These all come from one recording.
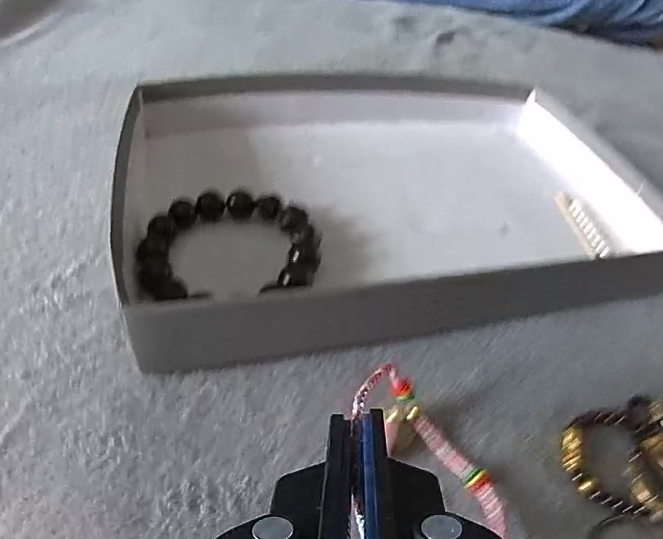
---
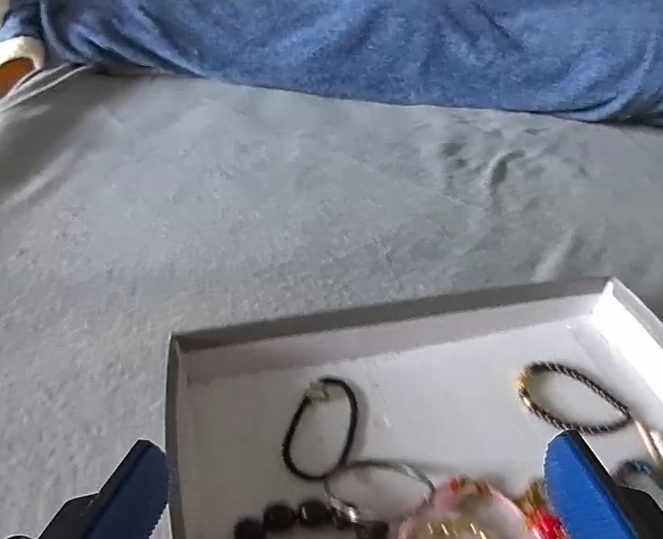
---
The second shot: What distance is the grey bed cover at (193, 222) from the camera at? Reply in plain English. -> The depth of the grey bed cover at (193, 222) is 399 mm.
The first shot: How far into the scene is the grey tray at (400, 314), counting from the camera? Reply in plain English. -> The grey tray at (400, 314) sits 186 mm from the camera.
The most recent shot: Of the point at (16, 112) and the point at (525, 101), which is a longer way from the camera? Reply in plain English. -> Given the point at (16, 112) and the point at (525, 101), the farther one from the lens is the point at (525, 101).
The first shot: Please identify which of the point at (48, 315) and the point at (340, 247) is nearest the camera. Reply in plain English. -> Looking at the point at (48, 315) and the point at (340, 247), the camera sits closer to the point at (48, 315).
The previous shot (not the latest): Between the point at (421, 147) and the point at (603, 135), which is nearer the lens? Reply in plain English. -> From the camera's viewpoint, the closer of the point at (603, 135) and the point at (421, 147) is the point at (421, 147).
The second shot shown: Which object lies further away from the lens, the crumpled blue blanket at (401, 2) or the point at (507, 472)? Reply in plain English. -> As for the crumpled blue blanket at (401, 2) and the point at (507, 472), the farther away is the crumpled blue blanket at (401, 2).
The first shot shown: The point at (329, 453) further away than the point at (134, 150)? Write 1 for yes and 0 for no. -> 0
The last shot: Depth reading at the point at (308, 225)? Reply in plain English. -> The camera sees the point at (308, 225) at a depth of 404 mm.
